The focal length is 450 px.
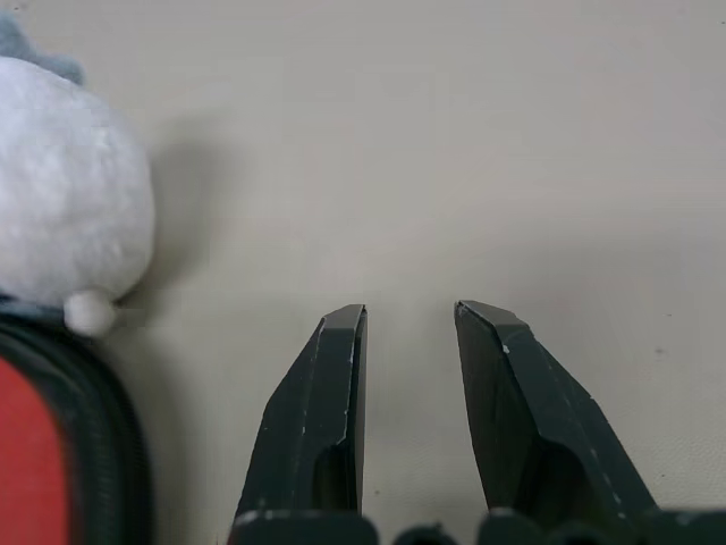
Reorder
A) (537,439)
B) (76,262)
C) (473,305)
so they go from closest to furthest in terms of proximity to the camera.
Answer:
(537,439) < (473,305) < (76,262)

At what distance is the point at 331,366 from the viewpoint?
7.1 centimetres

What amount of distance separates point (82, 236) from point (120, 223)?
0.037ft

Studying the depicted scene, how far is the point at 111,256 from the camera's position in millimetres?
134

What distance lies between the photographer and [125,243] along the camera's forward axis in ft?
0.445

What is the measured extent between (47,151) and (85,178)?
1.1cm

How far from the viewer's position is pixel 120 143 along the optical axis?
0.134 m

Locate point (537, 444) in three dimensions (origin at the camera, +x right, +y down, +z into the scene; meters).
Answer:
(0.025, 0.024, 0.061)

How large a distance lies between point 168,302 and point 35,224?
4.3 centimetres

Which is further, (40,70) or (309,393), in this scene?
(40,70)

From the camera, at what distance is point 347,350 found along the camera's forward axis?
7.4 centimetres

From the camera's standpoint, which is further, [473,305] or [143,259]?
[143,259]

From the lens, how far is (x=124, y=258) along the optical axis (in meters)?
0.137

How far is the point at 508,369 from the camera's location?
7.0 centimetres

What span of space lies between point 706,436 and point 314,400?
10.1cm

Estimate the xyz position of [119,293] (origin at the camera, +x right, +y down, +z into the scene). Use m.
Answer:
(-0.076, 0.007, 0.142)

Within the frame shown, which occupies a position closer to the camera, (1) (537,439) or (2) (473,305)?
(1) (537,439)

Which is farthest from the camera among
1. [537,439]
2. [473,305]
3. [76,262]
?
[76,262]

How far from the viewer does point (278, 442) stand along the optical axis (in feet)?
0.198

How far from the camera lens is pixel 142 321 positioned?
145 mm

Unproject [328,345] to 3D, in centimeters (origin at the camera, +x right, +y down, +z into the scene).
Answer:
(-0.5, 1.2, 7.5)
